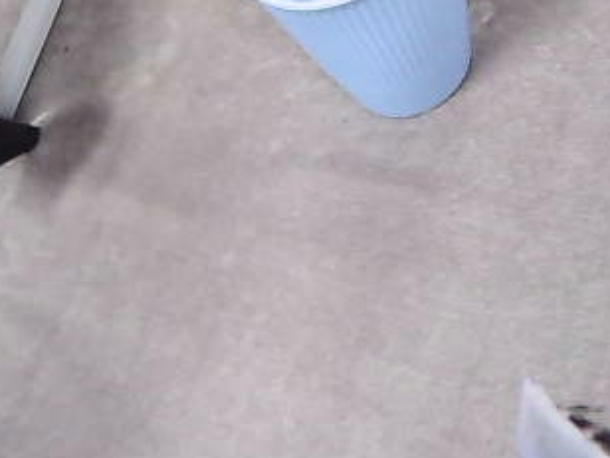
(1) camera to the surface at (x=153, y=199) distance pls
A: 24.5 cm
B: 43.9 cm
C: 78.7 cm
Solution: B
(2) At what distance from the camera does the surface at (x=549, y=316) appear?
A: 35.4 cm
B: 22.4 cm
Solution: A
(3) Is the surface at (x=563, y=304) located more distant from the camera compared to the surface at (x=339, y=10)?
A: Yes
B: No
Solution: A
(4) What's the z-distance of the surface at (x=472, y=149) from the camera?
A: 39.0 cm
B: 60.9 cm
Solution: A
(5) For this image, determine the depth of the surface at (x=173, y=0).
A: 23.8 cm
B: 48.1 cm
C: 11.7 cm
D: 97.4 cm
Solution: B
